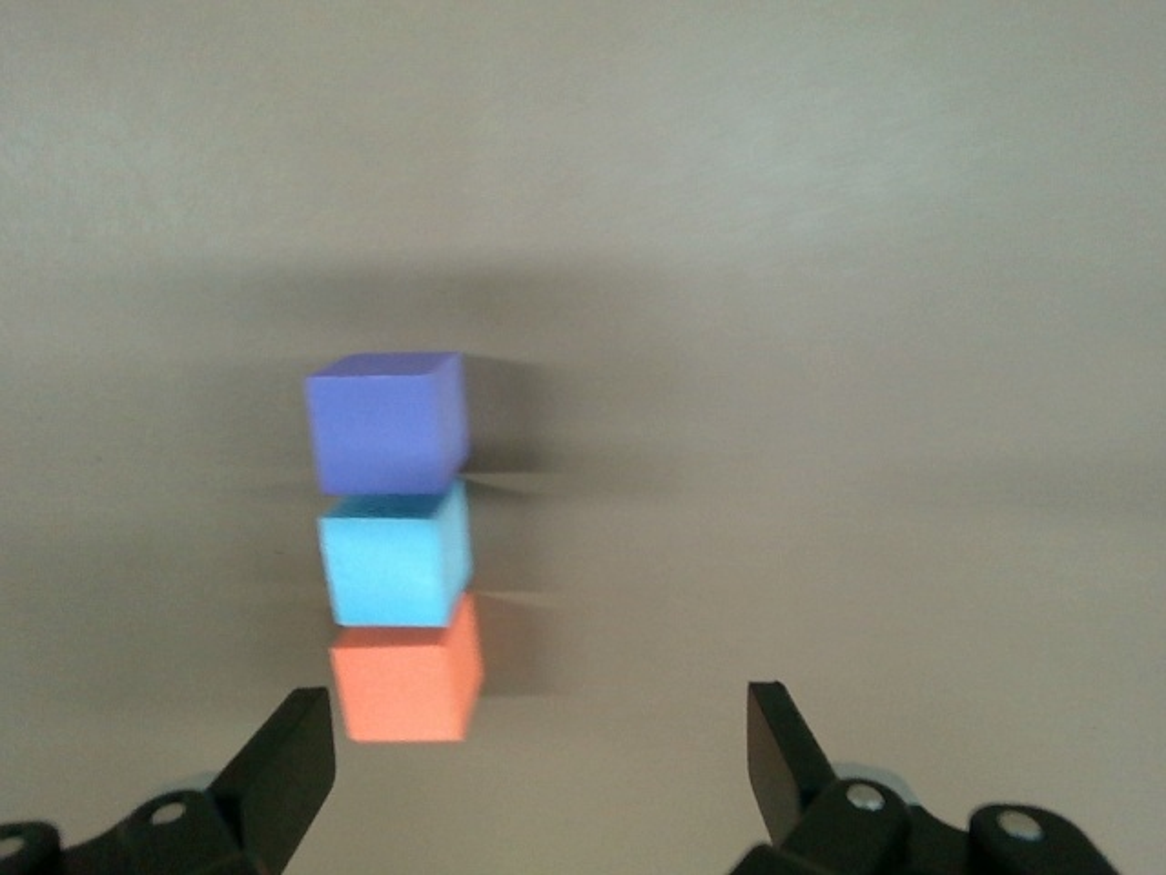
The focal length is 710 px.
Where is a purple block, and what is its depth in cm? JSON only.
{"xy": [385, 422], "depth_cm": 33.7}
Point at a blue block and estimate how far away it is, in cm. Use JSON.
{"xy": [392, 564], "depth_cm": 35.7}
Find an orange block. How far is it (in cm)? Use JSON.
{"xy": [407, 686], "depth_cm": 38.5}
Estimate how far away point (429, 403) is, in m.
0.337
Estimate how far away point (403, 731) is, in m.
0.392
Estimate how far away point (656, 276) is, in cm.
36.9
